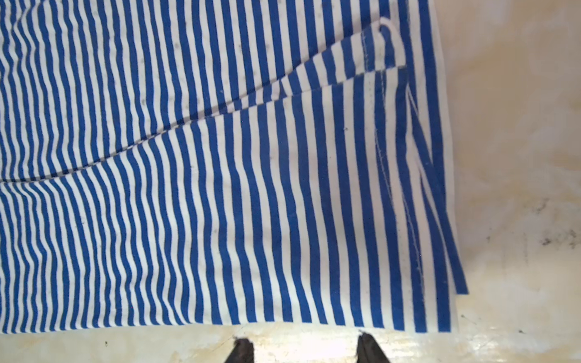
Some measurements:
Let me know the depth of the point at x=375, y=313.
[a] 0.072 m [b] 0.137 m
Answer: b
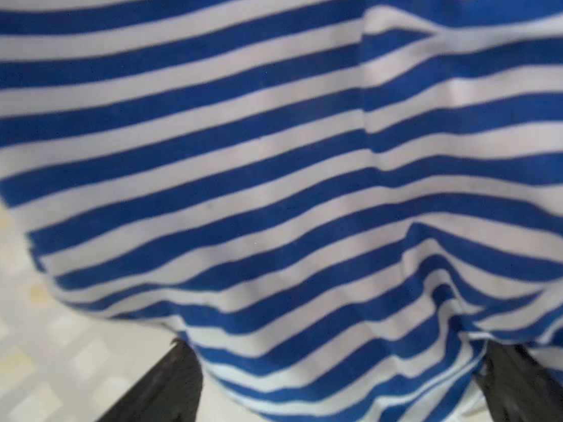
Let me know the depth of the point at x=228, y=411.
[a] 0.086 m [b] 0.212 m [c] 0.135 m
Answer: c
